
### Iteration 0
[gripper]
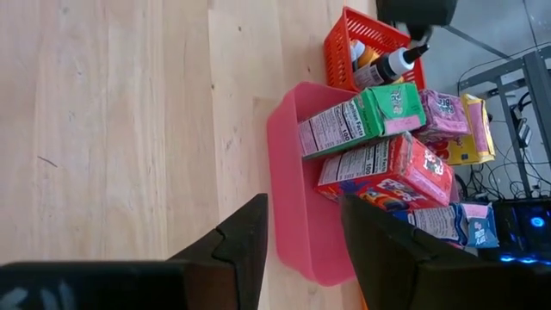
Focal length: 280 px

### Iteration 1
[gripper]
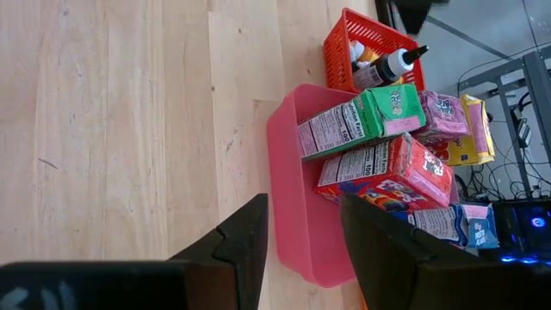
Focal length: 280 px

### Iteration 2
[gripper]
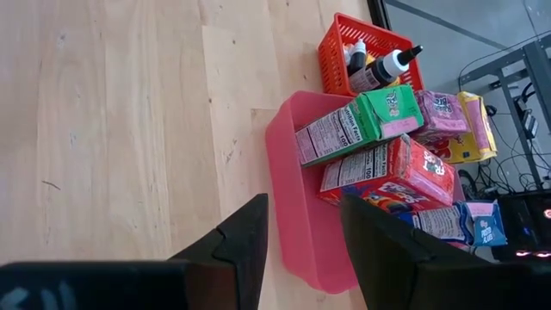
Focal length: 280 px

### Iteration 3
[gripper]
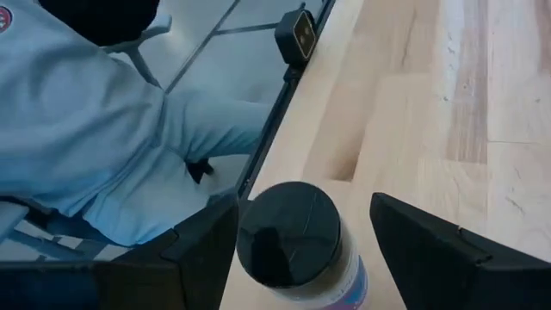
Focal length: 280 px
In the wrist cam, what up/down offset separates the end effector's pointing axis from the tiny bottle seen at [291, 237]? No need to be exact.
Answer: 7 mm down
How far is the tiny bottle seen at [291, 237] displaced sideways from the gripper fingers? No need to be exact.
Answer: 5 mm left
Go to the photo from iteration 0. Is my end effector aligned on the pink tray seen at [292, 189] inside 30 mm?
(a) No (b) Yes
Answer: a
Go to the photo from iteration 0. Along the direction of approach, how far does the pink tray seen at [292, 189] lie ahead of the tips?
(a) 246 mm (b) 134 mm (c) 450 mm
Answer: b
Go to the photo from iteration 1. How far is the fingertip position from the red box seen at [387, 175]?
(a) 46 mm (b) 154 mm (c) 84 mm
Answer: b
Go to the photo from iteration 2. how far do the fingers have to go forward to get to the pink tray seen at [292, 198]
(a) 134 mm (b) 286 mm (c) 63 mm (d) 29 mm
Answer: a
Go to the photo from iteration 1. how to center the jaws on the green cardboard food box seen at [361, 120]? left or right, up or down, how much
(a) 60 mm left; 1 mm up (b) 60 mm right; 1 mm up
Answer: b
